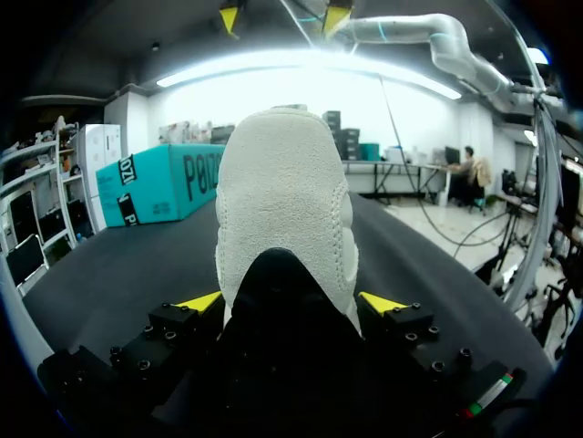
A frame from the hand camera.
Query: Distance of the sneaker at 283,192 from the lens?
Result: 0.07 m
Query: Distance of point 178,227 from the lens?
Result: 0.31 m
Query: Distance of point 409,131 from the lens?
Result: 2.80 m
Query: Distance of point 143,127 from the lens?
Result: 2.51 m
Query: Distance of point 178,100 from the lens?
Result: 2.51 m
